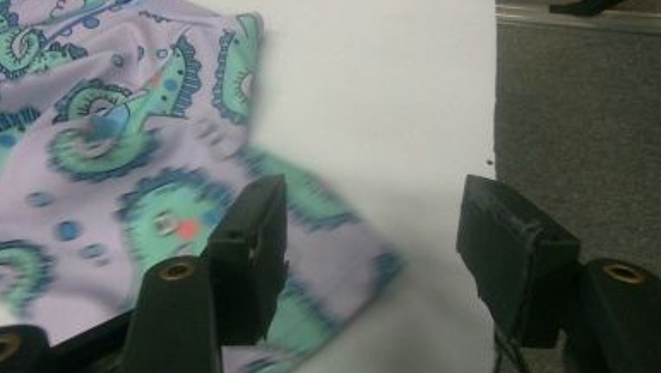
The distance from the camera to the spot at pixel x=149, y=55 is 7.5 inches.
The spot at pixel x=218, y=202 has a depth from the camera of 6.1 inches.
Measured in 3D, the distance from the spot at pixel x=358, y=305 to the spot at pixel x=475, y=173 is 3.0 inches.
